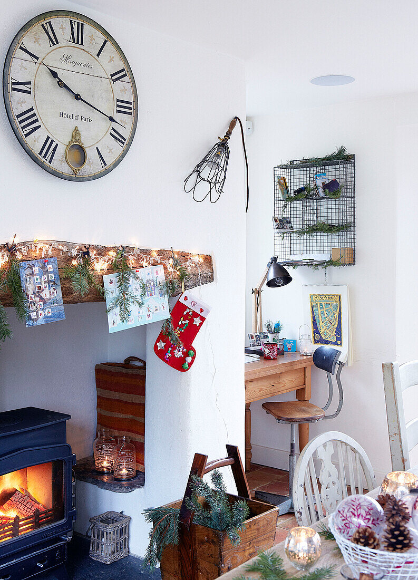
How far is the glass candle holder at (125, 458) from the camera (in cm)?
290.6
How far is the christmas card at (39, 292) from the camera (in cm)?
194.2
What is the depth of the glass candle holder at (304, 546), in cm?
117.2
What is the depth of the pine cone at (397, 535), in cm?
108.9
